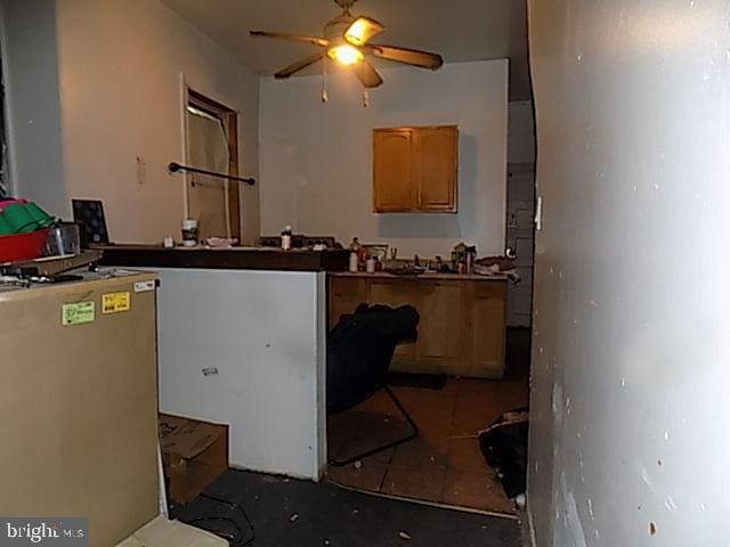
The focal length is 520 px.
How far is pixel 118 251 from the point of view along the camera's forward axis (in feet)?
8.72

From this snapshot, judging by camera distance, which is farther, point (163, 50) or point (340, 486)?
point (163, 50)

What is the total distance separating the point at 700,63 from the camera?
22.2 inches

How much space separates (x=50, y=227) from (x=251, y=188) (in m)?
3.74

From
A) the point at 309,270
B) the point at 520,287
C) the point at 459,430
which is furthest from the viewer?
the point at 520,287

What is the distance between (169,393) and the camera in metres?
2.78

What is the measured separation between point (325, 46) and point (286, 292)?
5.07 ft

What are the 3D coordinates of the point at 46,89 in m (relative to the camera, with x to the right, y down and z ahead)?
(-1.69, -0.98, 2.77)

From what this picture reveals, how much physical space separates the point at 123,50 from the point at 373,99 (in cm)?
237

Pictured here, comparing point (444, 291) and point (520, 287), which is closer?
point (444, 291)

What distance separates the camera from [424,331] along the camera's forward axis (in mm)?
4465

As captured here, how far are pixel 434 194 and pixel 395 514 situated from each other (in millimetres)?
2937

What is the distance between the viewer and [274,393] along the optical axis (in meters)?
2.59

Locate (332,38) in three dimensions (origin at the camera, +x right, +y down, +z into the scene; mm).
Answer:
(-187, -1355, 3000)

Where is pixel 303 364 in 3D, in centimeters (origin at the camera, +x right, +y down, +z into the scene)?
(-29, 44, 252)

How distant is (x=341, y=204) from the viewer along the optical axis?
5145 millimetres

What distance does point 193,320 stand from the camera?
268 cm

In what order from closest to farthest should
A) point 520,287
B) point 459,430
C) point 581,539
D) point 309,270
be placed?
point 581,539 → point 309,270 → point 459,430 → point 520,287

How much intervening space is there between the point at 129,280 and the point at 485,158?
392cm

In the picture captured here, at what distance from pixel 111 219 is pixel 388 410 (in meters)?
2.18

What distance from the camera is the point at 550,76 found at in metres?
1.72

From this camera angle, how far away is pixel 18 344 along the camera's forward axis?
1136mm

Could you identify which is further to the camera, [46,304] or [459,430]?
[459,430]
